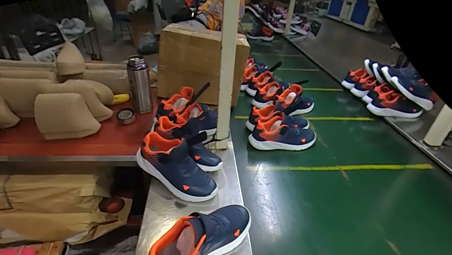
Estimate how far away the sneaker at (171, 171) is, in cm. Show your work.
Opposite edges: (143, 138), (215, 195)
Physical size parallel to the image plane ~ 25.7 cm
Size in pixels = sqrt((215 - 143)**2 + (195 - 138)**2) = 92 px
Focal length ~ 240 px
Depth = focal length * physical size / size in pixels = 240 * 25.7 / 92 = 67.0 cm
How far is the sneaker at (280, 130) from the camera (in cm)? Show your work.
Opposite edges: (248, 136), (316, 137)
Physical size parallel to the image plane ~ 26.5 cm
Size in pixels = sqrt((316 - 248)**2 + (137 - 136)**2) = 68 px
Depth = focal length * physical size / size in pixels = 240 * 26.5 / 68 = 93.5 cm
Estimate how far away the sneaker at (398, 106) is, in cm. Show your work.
Opposite edges: (366, 105), (423, 109)
Physical size parallel to the image plane ~ 27.8 cm
Size in pixels = sqrt((423 - 366)**2 + (109 - 105)**2) = 57 px
Depth = focal length * physical size / size in pixels = 240 * 27.8 / 57 = 117.1 cm
